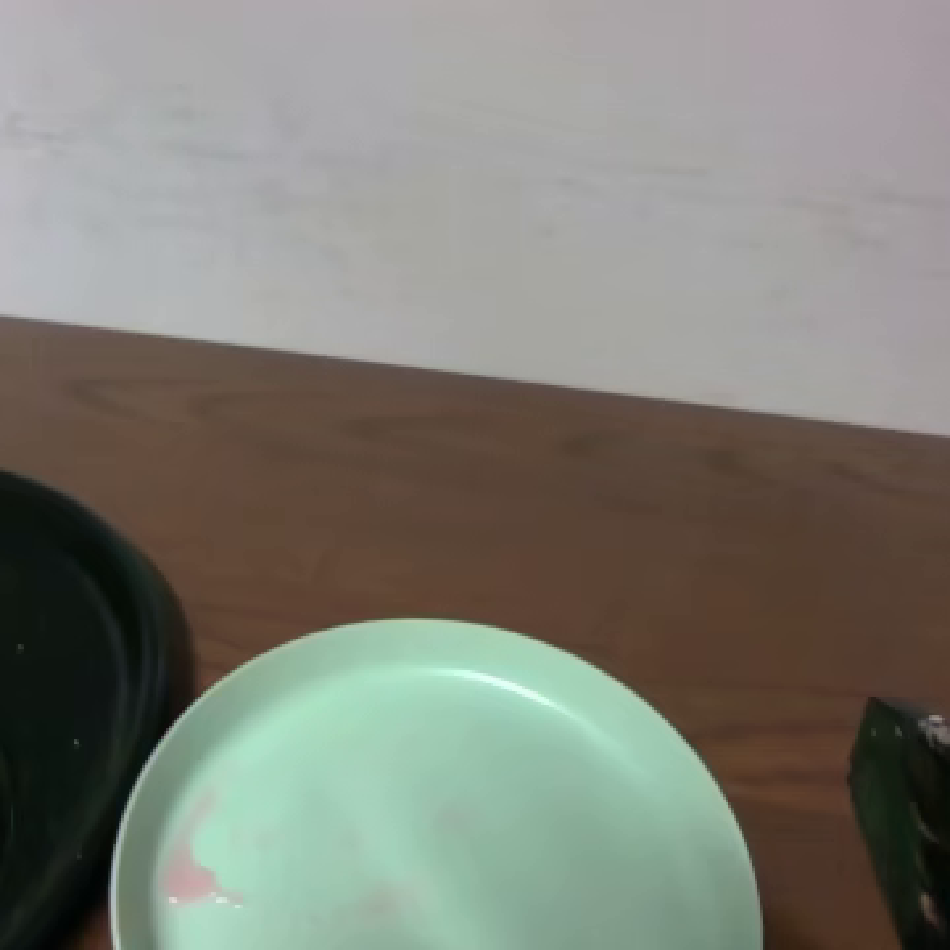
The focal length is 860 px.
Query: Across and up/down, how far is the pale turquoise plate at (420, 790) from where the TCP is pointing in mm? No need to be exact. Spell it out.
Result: five millimetres right / one hundred forty-eight millimetres down
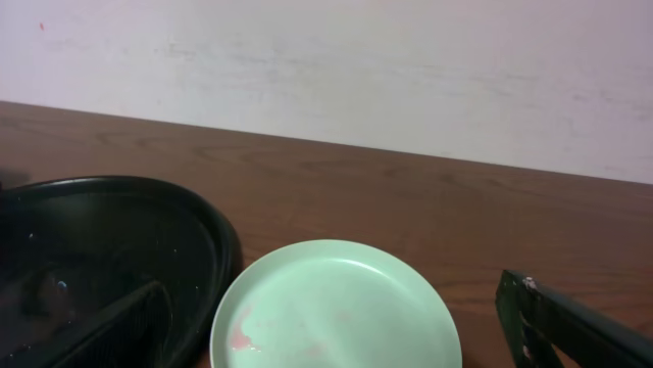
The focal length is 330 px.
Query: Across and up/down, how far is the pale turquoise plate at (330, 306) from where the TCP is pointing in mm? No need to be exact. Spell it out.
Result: five millimetres right / one hundred forty-nine millimetres down
